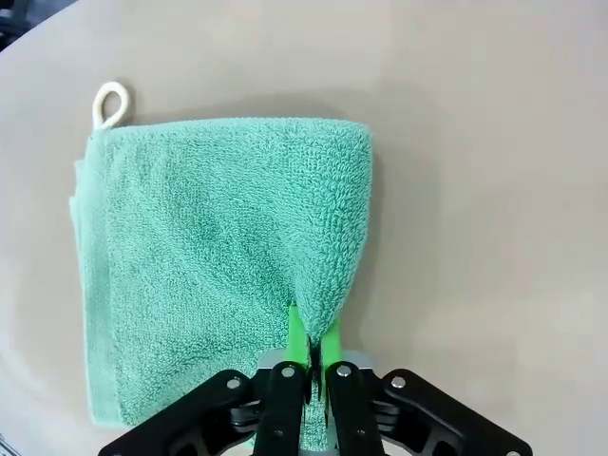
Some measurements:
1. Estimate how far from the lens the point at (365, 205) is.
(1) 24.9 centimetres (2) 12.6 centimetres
2
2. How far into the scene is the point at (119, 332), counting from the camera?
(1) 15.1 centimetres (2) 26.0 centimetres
1
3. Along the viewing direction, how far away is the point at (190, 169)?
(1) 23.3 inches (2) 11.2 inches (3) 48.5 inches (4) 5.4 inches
4
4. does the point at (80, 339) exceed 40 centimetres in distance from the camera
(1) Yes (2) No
2
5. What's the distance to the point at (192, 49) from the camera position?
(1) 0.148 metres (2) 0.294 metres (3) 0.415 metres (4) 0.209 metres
1
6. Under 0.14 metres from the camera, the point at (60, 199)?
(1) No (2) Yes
1
